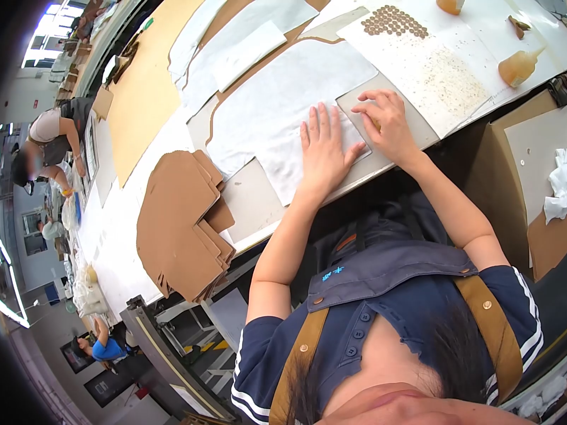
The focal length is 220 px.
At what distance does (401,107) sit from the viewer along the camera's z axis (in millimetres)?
302

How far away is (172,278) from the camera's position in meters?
0.547

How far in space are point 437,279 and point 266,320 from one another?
0.257 meters

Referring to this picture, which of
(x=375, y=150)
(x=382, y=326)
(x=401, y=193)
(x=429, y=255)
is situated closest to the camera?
(x=382, y=326)

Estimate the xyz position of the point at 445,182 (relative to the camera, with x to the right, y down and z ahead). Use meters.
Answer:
(0.272, -0.051, 0.293)

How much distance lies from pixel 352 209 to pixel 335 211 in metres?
0.056

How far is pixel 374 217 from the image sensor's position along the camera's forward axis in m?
0.491

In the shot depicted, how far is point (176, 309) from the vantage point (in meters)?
0.795

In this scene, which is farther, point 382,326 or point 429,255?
point 429,255

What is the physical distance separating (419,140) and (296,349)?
40.1 cm

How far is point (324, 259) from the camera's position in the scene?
581 millimetres

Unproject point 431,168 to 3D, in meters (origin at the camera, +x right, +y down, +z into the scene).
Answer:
(0.249, -0.076, 0.303)

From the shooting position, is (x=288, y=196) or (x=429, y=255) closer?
(x=429, y=255)

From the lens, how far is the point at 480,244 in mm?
246

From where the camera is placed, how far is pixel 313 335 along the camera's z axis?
0.233m

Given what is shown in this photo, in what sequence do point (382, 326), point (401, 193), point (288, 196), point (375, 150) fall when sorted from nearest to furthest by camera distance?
point (382, 326), point (375, 150), point (288, 196), point (401, 193)

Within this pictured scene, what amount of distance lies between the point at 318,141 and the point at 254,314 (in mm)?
332

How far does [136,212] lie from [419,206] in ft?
2.940

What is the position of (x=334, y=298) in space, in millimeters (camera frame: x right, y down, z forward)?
(63, 110, 257)

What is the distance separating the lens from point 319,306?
0.263m

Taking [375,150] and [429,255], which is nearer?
[429,255]

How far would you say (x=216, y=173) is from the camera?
19.03 inches

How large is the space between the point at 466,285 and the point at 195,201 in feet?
1.769
